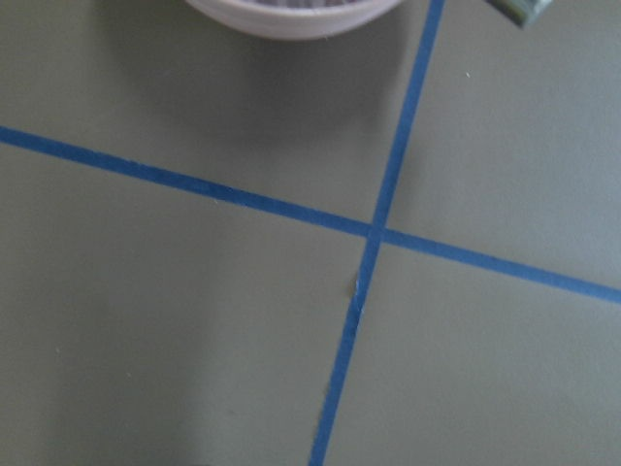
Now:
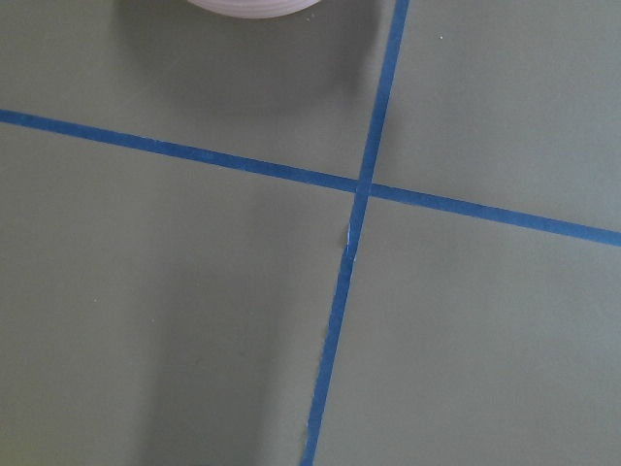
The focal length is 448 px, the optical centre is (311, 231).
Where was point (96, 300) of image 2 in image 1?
[60, 350]
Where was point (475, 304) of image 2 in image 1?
[483, 361]
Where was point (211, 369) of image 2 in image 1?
[196, 430]
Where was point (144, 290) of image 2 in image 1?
[119, 340]
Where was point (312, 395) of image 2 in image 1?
[309, 457]
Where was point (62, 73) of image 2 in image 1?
[23, 71]
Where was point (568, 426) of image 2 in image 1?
out of view
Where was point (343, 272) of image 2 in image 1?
[349, 324]
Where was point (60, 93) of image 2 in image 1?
[20, 97]
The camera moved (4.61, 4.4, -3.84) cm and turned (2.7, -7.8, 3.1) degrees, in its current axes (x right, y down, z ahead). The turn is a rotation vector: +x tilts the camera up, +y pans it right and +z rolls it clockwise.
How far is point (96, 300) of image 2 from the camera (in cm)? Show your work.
Same point in image 1: (60, 350)
Lens distortion: small
Corrected for the turn = (60, 350) rotated by (-2.7, 7.8, -3.1) degrees = (139, 376)
Disparity in y = 376 − 300 = 76 px
Pixels from centre = 376 − 231 = 145 px
Depth = (focal length × move down − pixels from centre × move ahead) / disparity = (448 × 4.4 − 145 × (-3.84)) / 76 = (1971.2 − (-556.8)) / 76 = 2528 / 76 = 33.3 cm
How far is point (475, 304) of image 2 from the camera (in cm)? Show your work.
Same point in image 1: (483, 361)
Lens distortion: small
Corrected for the turn = (483, 361) rotated by (-2.7, 7.8, -3.1) degrees = (569, 382)
Disparity in x = 569 − 475 = 94 px
Pixels from centre = 569 − 311 = 258 px
Depth = (focal length × move right − pixels from centre × move ahead) / disparity = (448 × 4.61 − 258 × (-3.84)) / 94 = (2065.28 − (-990.72)) / 94 = 3056 / 94 = 32.5 cm
